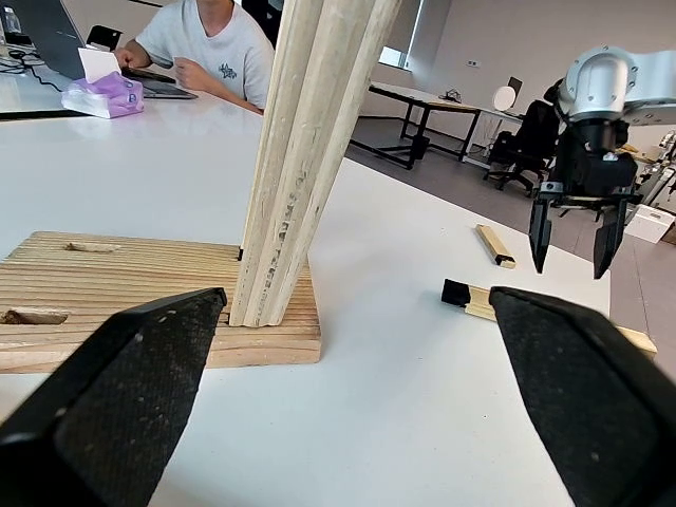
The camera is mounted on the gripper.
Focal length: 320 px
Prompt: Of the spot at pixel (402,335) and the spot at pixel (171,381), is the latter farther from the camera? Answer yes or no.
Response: No

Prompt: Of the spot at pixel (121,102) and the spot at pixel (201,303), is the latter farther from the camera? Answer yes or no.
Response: No

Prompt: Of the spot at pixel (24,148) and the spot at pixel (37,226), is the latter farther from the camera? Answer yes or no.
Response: No

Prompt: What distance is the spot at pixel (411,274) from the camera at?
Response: About 0.393 metres

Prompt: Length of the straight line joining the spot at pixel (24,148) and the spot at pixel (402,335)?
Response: About 0.574 metres

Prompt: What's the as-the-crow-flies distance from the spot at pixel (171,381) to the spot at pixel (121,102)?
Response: About 0.778 metres

